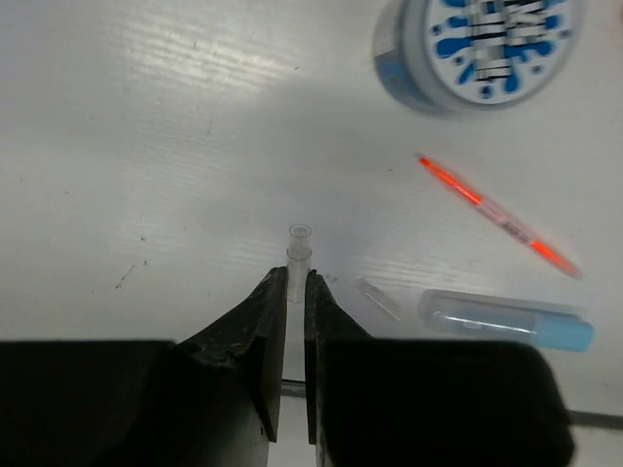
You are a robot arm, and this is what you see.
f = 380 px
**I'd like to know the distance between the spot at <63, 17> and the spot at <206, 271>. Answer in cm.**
15.1 cm

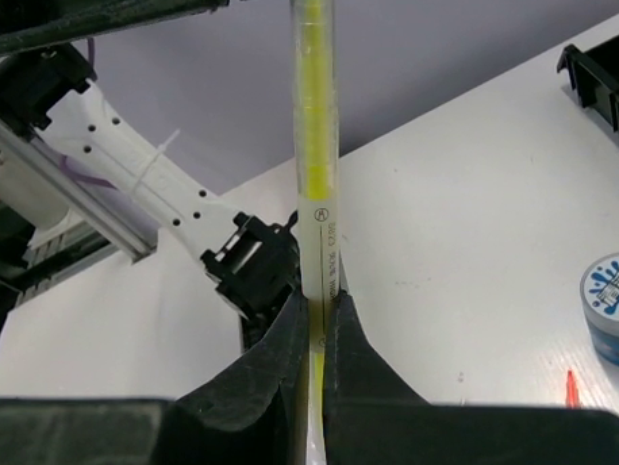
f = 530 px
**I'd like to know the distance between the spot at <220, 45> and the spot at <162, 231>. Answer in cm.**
32.4 cm

